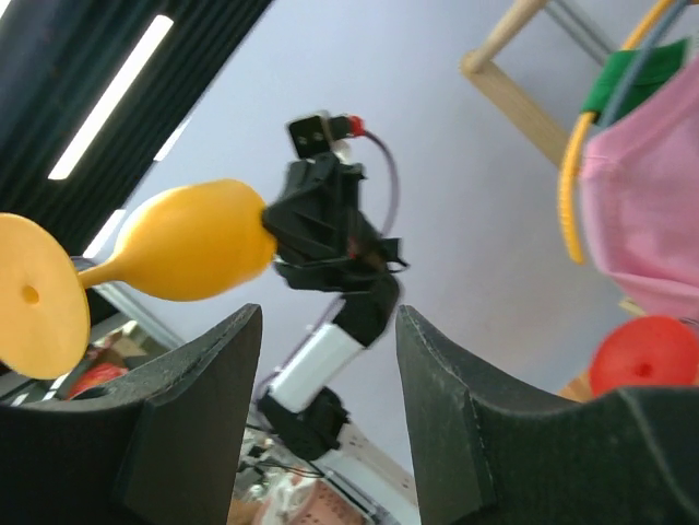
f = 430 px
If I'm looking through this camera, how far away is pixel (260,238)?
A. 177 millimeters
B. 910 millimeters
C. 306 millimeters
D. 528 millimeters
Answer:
C.
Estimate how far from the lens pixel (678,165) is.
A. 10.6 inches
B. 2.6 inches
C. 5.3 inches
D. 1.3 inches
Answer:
A.
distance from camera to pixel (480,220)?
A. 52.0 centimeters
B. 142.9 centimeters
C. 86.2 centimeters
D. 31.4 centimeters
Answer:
C.
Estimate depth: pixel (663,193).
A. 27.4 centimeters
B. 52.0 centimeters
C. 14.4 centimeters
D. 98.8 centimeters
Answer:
A.
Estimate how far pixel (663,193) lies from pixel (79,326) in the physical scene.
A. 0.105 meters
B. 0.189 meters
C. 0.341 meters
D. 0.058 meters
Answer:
C.
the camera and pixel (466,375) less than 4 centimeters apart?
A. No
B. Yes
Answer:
A.
